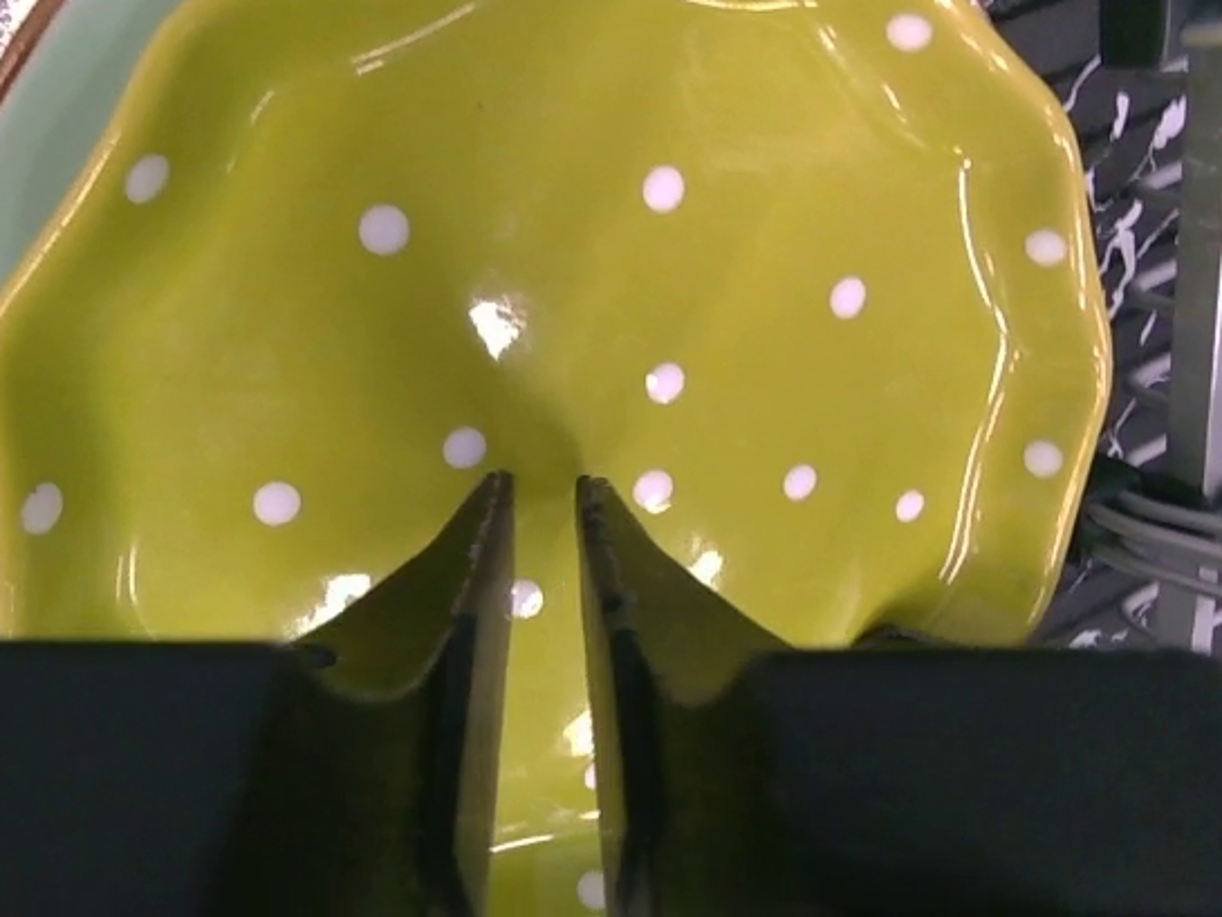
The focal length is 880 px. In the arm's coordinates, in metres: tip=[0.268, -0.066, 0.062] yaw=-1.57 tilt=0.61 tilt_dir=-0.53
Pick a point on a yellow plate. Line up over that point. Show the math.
Yellow plate: pixel (619, 164)
Spot straight below the gripper: (538, 484)
Gap right in the picture ≈ 0.014 m
Gap up in the picture ≈ 0.054 m
Picture right, in the arm's axes = (cos(yaw), sin(yaw)) = (cos(-1.57), sin(-1.57)) = (0.001, -1.000)
Picture up, in the arm's axes = (-sin(yaw), cos(yaw)) = (1.000, 0.001)
Move = gap right × picture right + gap up × picture up = 0.014 × (0.001, -1.000) + 0.054 × (1.000, 0.001) = (0.054, -0.014) m
Goal = tip + move = (0.268, -0.066) + (0.054, -0.014) = (0.322, -0.080) m
Length of the move = √(0.054² + (-0.014)²) = 0.056 m
Lined up already (within 0.02 m)? 0.056 ≥ 0.02, so no
